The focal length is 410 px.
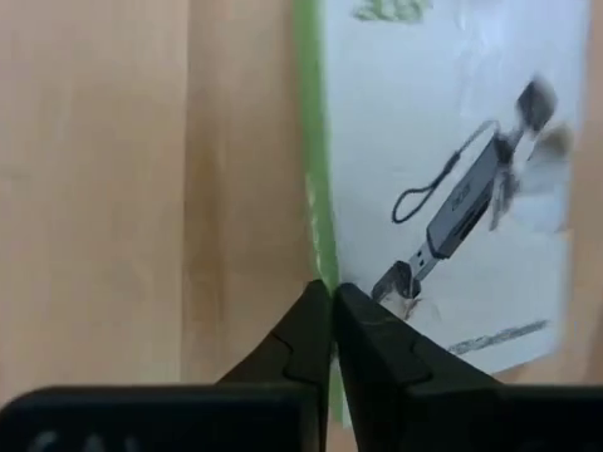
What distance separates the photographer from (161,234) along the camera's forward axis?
105mm

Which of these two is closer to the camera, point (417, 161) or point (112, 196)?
point (112, 196)

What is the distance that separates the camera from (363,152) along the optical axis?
11.8 cm

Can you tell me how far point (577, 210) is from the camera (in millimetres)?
153

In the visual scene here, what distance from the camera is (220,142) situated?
106 mm

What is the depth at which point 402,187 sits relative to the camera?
4.88 inches

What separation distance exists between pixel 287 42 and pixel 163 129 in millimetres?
39

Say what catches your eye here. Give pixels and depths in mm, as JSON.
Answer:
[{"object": "white packet", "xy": [457, 188], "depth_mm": 131}]

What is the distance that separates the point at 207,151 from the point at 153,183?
0.63 inches

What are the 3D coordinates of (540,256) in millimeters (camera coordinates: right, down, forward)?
(88, 11, 150)

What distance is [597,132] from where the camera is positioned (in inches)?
5.89

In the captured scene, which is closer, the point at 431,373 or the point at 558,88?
the point at 431,373

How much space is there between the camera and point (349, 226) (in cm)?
12.1

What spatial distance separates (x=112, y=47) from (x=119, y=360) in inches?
3.10

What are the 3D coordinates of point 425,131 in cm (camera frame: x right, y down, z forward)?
(3.7, -2.9, 12.3)

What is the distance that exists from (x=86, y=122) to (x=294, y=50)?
0.180 ft

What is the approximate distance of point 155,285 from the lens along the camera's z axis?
0.107m

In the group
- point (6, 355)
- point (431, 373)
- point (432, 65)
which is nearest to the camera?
point (431, 373)
